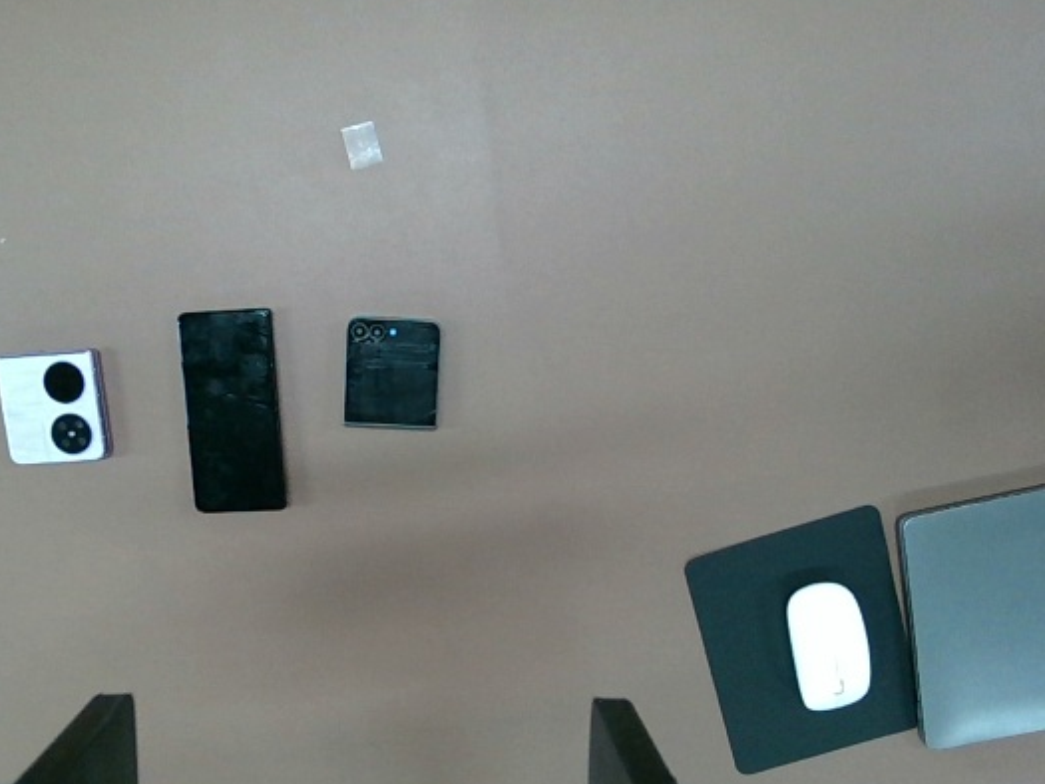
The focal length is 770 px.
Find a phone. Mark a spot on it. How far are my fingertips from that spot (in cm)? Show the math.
Where the fingertips would meet: pixel (365, 716), depth ~ 16.4 cm
Phone: pixel (229, 345), depth ~ 58.5 cm
Forward = object depth - fingertip depth = 58.5 - 16.4 = 42.1 cm
Right of the fingertips ~ -13.0 cm
Down from the fingertips ~ -12.2 cm
Total distance = sqrt(forward**2 + right**2 + down**2) = sqrt(42.1**2 + (-13.0)**2 + (-12.2)**2) = 45.7 cm
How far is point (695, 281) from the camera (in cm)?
58.3
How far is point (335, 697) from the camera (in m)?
0.648
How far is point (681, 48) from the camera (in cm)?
55.2
